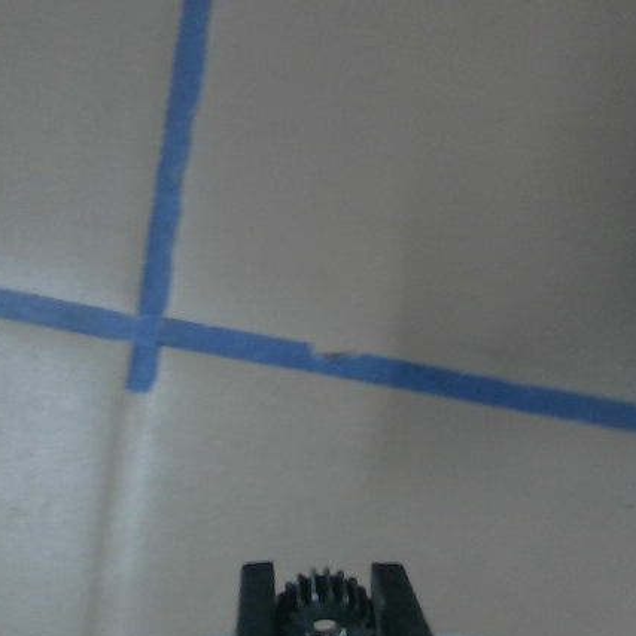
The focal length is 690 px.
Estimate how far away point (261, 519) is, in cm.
24.3
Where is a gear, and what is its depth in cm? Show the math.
Pixel: (325, 621)
Endpoints: (279, 629), (371, 619)
Span in the image = sqrt((371 - 279)^2 + (629 - 619)^2) = 93 px
Real span ≈ 1.8 cm
Depth = focal length * real span / span in the image = 690 * 1.8 / 93 = 13.4 cm
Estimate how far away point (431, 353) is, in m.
0.233
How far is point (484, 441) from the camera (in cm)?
23.7
